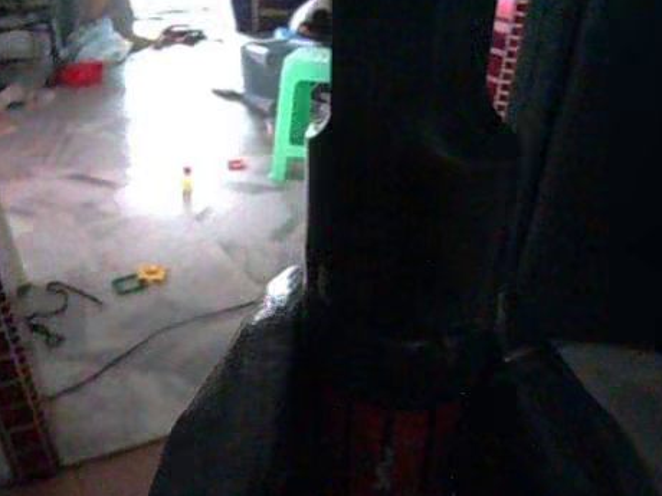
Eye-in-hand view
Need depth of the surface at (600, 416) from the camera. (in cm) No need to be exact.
7 centimeters.
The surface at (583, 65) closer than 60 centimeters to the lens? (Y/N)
N.
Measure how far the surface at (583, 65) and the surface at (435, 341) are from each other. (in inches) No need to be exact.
44 inches.
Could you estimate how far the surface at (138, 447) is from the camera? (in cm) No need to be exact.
107 centimeters.
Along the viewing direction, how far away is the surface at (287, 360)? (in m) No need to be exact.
0.07 meters.
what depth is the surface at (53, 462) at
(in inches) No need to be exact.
39 inches.
